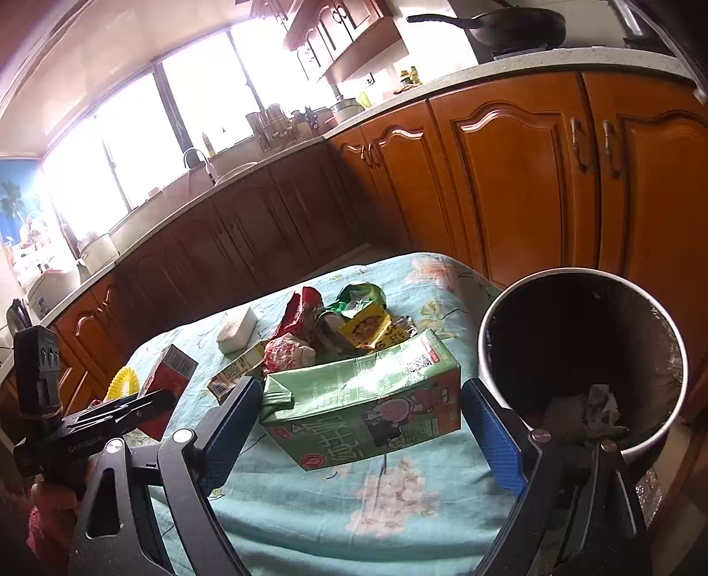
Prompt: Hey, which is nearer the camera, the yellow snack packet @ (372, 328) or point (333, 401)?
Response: Point (333, 401) is closer to the camera.

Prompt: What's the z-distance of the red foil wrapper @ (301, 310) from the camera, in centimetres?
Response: 29.1 cm, roughly.

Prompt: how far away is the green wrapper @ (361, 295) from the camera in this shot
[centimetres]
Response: Its depth is about 31.5 cm.

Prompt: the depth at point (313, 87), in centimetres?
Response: It's about 155.9 cm away.

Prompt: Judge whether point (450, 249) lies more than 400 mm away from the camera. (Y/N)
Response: Y

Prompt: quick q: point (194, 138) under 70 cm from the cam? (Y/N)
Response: N

